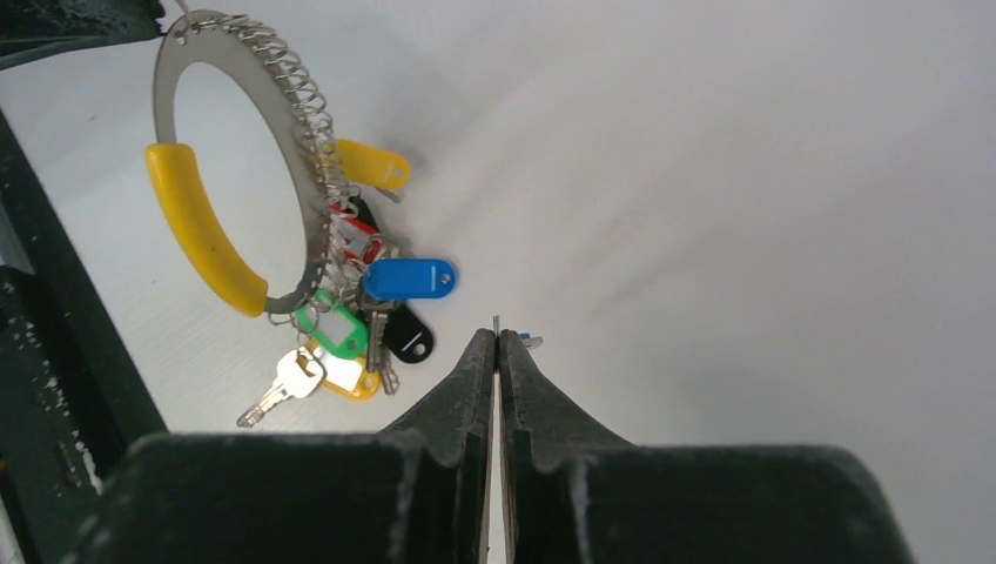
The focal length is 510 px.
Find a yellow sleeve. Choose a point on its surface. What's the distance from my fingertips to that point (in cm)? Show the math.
Where the fingertips would meet: at (496, 340), depth ≈ 14.9 cm
Yellow sleeve: at (200, 229), depth ≈ 17.8 cm
Forward = object depth - fingertip depth = 17.8 - 14.9 = 2.9 cm
Right of the fingertips ≈ -10.5 cm
Down from the fingertips ≈ -3.6 cm
Total distance = √(forward² + right² + down²) = √(2.9² + (-10.5)² + (-3.6)²) = 11.5 cm
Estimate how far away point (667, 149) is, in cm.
28.8
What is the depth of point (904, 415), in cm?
22.9
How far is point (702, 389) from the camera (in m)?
0.24
